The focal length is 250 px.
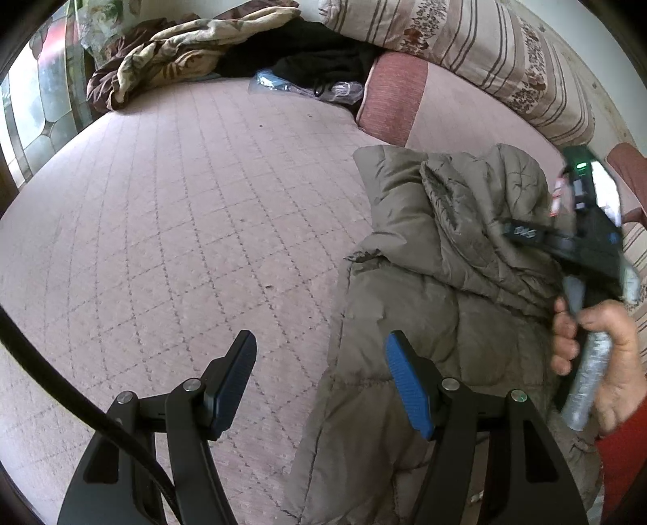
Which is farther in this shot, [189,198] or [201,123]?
[201,123]

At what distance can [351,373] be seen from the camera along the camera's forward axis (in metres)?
0.13

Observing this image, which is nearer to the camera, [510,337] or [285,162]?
[510,337]

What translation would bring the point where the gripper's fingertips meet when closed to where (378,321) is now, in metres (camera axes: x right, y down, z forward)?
(0.036, -0.002, 0.025)

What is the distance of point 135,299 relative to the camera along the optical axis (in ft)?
0.50

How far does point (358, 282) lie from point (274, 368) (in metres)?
0.08

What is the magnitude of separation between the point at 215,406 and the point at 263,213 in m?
0.20

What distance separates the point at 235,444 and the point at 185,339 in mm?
79

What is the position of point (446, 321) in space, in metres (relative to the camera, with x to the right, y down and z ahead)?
(0.096, 0.039, 0.174)

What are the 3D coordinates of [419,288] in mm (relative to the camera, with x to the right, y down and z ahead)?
(73, 14, 181)

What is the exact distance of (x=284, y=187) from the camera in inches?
10.28

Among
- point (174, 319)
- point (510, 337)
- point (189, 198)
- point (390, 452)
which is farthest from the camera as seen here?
point (189, 198)

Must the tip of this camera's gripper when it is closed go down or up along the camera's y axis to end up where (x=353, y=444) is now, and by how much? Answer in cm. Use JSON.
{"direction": "down", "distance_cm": 5.8}

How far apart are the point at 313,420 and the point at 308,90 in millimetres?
547

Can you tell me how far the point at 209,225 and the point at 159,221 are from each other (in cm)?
5.3

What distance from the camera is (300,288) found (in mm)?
197

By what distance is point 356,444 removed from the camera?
0.11 m

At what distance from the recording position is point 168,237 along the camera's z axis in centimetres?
18.9

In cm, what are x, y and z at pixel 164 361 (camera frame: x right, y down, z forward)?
(-10.7, 6.1, 13.6)

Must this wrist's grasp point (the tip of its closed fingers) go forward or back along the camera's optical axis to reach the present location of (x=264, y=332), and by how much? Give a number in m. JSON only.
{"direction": "forward", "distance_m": 0.039}

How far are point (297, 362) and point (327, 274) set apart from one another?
80 millimetres

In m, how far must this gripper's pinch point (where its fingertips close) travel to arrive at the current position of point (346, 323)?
0.03

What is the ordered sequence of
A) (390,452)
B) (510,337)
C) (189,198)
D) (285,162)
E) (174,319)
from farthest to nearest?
(285,162) > (189,198) > (510,337) > (174,319) > (390,452)

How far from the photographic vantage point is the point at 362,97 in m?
0.44

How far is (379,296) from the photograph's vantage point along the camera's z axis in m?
0.17

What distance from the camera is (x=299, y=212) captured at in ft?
0.80

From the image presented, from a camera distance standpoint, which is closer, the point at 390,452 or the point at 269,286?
the point at 390,452
